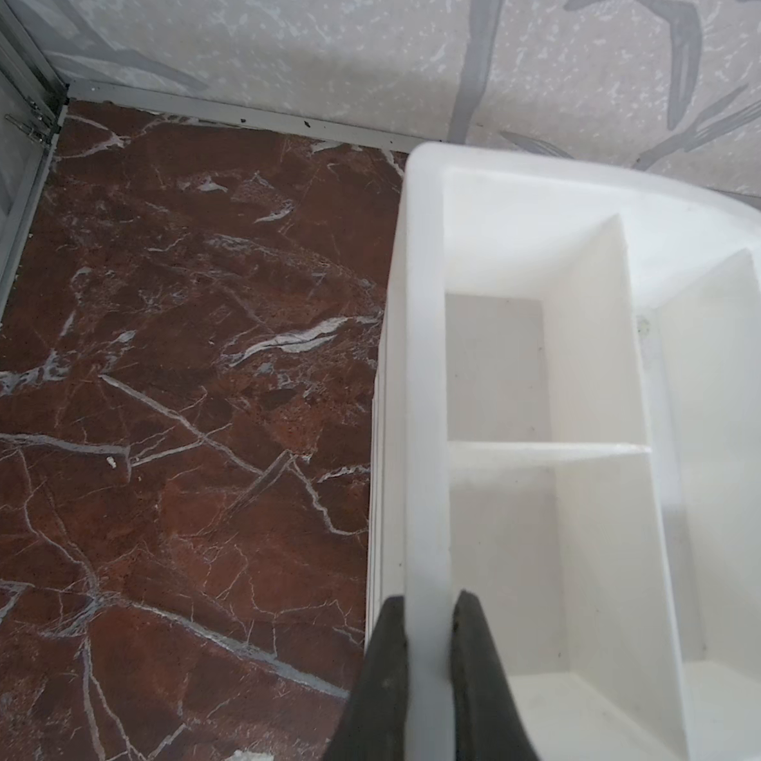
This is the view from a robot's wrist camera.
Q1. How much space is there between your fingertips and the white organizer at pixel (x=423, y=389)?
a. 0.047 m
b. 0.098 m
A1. a

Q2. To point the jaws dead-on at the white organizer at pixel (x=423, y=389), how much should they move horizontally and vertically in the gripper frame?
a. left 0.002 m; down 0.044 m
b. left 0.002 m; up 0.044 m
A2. b

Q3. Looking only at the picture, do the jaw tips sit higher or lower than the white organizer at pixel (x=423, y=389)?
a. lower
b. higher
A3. a

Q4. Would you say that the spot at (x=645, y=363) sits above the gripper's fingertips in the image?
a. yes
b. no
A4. a

